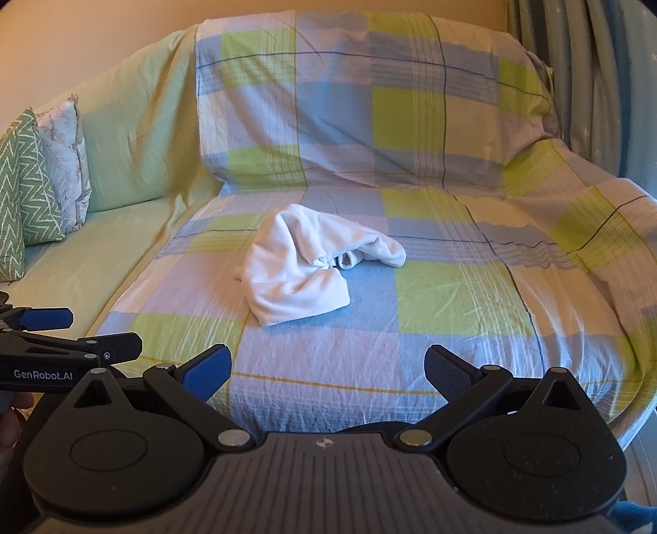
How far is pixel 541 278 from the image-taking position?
1.235 feet

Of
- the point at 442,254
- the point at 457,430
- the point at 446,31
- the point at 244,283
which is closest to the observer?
the point at 457,430

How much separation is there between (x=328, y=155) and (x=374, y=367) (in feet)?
1.66

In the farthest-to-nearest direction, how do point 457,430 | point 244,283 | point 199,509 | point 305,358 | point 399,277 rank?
1. point 399,277
2. point 244,283
3. point 305,358
4. point 457,430
5. point 199,509

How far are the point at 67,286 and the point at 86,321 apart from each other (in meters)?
0.13

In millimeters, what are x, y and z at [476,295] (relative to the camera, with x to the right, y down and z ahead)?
(194, 19, 364)

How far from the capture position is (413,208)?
0.58 meters

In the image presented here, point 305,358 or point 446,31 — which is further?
point 446,31

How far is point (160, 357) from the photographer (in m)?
0.31

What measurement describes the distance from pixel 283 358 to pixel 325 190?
456 mm

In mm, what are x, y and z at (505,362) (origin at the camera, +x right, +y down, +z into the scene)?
(193, 89, 285)

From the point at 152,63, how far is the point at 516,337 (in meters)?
0.94

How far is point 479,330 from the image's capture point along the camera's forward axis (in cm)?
32.0

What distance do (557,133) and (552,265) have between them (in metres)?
0.43

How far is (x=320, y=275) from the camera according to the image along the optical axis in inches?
13.74

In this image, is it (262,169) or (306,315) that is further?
(262,169)

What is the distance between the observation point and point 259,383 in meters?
0.29

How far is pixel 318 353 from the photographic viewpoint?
31.2cm

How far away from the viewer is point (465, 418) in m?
0.06

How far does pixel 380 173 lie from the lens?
0.67m

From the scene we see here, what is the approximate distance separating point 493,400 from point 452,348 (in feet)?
0.85

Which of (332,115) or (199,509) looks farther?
(332,115)

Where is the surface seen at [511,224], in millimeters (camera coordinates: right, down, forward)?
(361, -110, 519)
